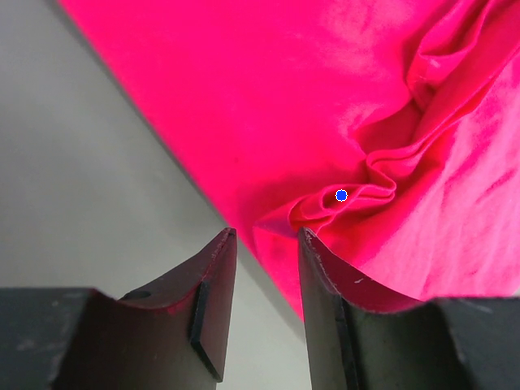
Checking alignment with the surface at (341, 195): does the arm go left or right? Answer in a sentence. For alignment with the surface at (341, 195), the direction of travel is right.
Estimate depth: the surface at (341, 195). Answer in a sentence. The camera's distance to the surface at (341, 195) comes out to 0.160m.
